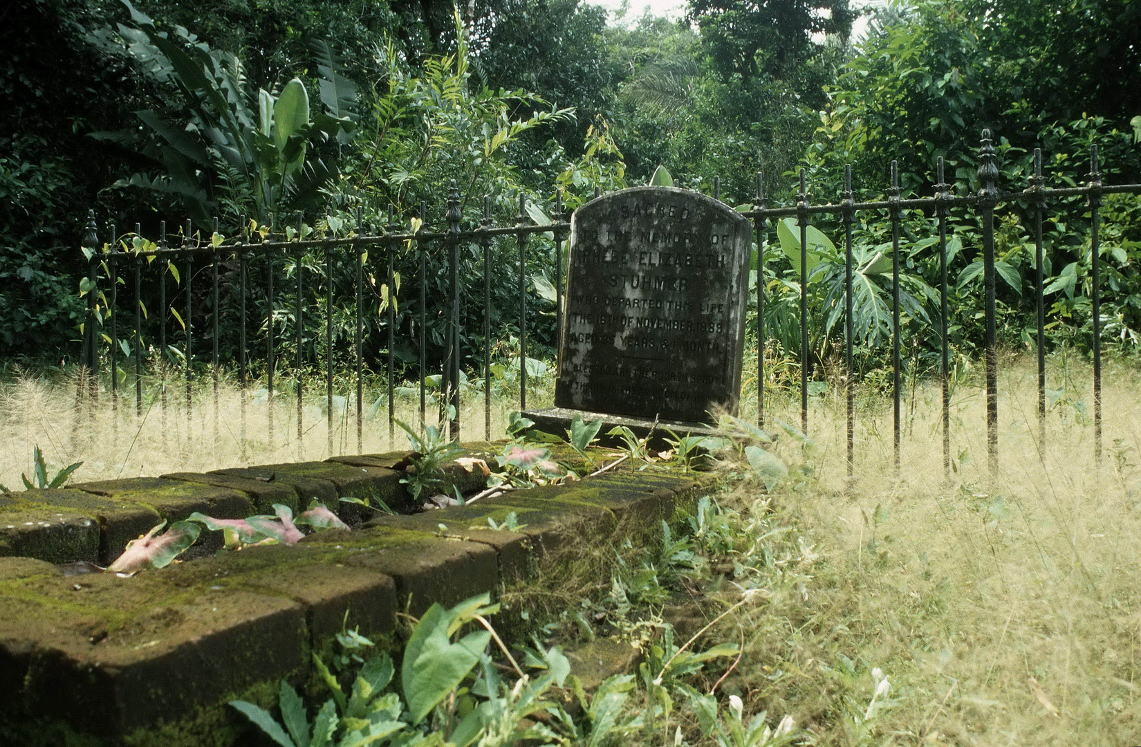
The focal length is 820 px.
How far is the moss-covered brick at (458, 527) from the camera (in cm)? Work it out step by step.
Edges: (373, 522), (536, 552)
True size ~ 36.4 cm
Size in the image = sqrt((536 - 373)**2 + (552 - 522)**2) = 166 px
Distance from the camera = focal length * true size / size in the image = 820 * 36.4 / 166 = 179.8 cm
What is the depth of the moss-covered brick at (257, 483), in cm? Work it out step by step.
Edges: (213, 471), (338, 500)
True size ~ 35.6 cm
Size in the image = sqrt((338 - 213)**2 + (500 - 471)**2) = 128 px
Distance from the camera = focal length * true size / size in the image = 820 * 35.6 / 128 = 228.1 cm
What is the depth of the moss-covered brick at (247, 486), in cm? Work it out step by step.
Edges: (160, 477), (298, 495)
True size ~ 36.8 cm
Size in the image = sqrt((298 - 160)**2 + (495 - 477)**2) = 139 px
Distance from the camera = focal length * true size / size in the image = 820 * 36.8 / 139 = 217.1 cm
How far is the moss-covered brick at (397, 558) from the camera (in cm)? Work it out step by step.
Edges: (303, 543), (497, 581)
True size ~ 37.8 cm
Size in the image = sqrt((497 - 303)**2 + (581 - 543)**2) = 198 px
Distance from the camera = focal length * true size / size in the image = 820 * 37.8 / 198 = 156.5 cm
